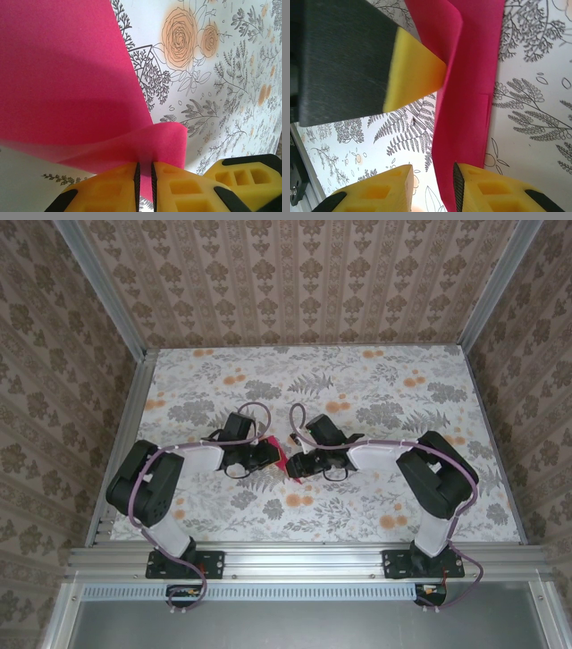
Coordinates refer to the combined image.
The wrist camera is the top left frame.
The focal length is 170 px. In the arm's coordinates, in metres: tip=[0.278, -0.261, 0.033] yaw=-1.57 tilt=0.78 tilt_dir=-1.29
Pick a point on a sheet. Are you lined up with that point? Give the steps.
Sheet: pixel (66, 75)
Where the gripper would land if lowered vertically: (144, 168)
Error right in the picture ≈ -0.031 m
Error up in the picture ≈ 0.052 m
Picture right, in the arm's axes = (cos(yaw), sin(yaw)) = (cos(-1.57), sin(-1.57)) = (0.001, -1.000)
Picture up, in the arm's axes = (-sin(yaw), cos(yaw)) = (1.000, 0.001)
Move = error right · picture right + error up · picture up = -0.031 · (0.001, -1.000) + 0.052 · (1.000, 0.001) = (0.052, 0.031) m
Goal = tip + move = (0.278, -0.261) + (0.052, 0.031) = (0.330, -0.230) m
Length of the move = √(0.052² + 0.031²) = 0.061 m
Lined up (within 0.02 m)? 0.061 ≥ 0.02, so no
